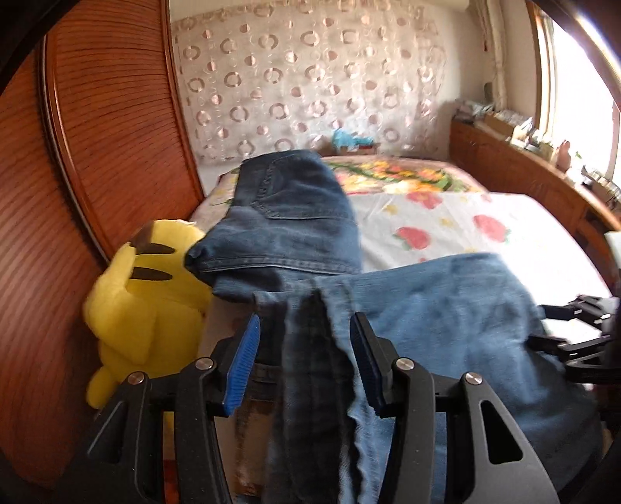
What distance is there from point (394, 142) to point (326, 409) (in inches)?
80.65

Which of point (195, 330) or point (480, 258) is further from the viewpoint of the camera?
point (195, 330)

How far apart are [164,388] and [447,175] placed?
1431 millimetres

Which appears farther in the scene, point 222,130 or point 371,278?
point 222,130

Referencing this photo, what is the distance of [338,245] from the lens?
21.3cm

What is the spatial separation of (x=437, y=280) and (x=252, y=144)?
189.2cm

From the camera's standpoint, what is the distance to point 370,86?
4.708 feet

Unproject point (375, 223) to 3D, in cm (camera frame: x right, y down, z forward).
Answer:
(9.5, -5.0, 31.2)

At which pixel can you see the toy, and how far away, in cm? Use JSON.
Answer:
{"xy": [143, 302], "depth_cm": 32.7}

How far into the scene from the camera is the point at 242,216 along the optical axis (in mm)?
254

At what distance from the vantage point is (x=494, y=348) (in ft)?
0.452

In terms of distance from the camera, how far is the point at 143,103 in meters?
0.554

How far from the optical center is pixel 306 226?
0.761ft

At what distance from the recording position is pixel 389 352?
8.2cm

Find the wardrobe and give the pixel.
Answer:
(77, 155)

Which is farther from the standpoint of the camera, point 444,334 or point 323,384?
point 444,334

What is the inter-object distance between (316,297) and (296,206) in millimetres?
147

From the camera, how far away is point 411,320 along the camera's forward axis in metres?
0.156

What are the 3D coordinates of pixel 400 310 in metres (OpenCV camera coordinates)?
(0.067, 0.035, 0.157)
